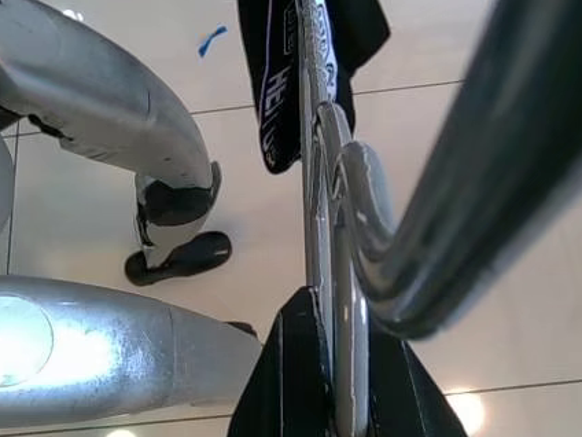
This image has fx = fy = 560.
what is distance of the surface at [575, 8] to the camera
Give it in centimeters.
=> Looking through the camera, the surface at [575, 8] is about 5.3 centimeters away.
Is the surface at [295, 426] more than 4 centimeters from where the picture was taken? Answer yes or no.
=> Yes.
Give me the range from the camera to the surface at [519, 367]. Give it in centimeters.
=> The estimated depth of the surface at [519, 367] from the camera is 83.6 centimeters.
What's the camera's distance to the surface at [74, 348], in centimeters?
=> The estimated depth of the surface at [74, 348] from the camera is 32.7 centimeters.
